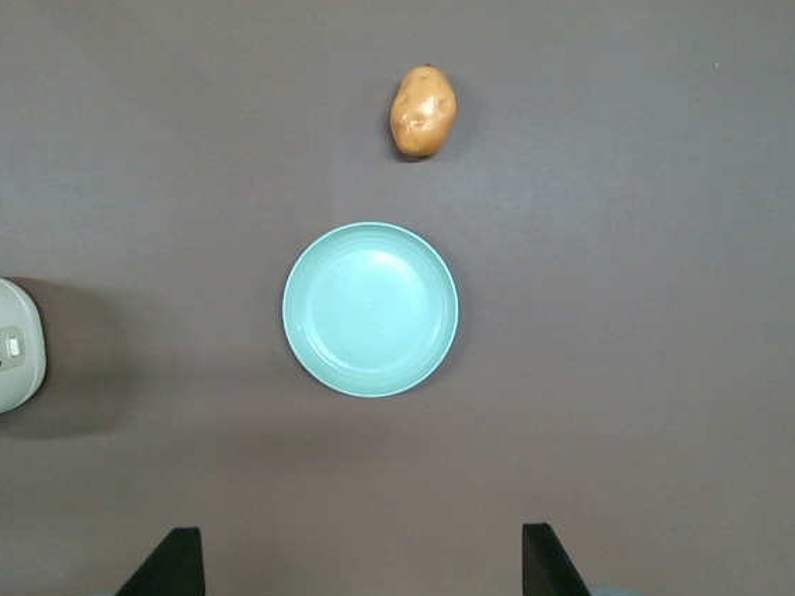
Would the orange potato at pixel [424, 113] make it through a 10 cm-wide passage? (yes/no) Yes
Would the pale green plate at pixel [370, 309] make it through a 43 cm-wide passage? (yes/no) Yes
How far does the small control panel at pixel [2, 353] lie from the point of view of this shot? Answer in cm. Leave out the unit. 54.9
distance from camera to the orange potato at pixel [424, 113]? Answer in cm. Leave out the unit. 55.3
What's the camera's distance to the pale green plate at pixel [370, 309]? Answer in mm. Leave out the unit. 624
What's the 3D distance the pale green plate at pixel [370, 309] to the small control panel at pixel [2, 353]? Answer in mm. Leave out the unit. 383
